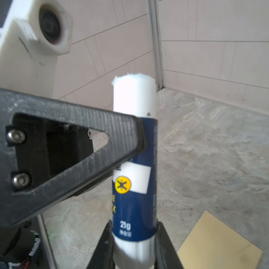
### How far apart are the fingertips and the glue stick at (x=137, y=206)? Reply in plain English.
The gap between the jaw tips and the glue stick at (x=137, y=206) is about 0.029 metres.

